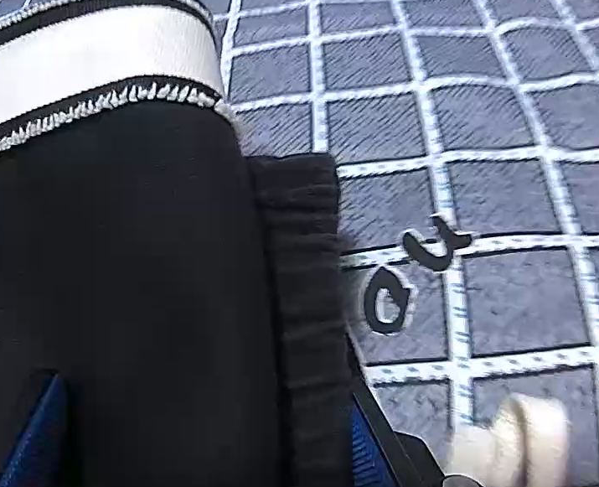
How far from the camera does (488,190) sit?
165 mm

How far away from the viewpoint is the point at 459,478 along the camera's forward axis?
82 mm

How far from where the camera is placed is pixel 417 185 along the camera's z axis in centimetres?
17.2

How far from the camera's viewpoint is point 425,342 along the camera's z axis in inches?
5.52

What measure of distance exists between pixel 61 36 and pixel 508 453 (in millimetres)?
181

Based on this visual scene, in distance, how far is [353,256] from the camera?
0.161m

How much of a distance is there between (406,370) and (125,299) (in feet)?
0.250

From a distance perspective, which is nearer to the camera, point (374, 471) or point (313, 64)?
point (374, 471)

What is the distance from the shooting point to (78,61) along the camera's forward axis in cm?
14.3

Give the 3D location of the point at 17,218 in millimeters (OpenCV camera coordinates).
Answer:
(-79, -7, 130)

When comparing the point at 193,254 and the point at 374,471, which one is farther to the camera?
the point at 193,254

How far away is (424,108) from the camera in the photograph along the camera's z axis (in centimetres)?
19.2

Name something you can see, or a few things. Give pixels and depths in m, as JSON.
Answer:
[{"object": "grey checked blanket", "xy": [570, 202], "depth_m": 0.156}]

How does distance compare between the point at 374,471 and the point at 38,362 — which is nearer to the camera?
the point at 374,471

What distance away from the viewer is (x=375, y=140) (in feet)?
0.613

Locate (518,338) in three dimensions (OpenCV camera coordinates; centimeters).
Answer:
(6.3, 2.6, 13.5)

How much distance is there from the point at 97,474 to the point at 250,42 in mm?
201

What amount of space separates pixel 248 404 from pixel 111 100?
0.301ft
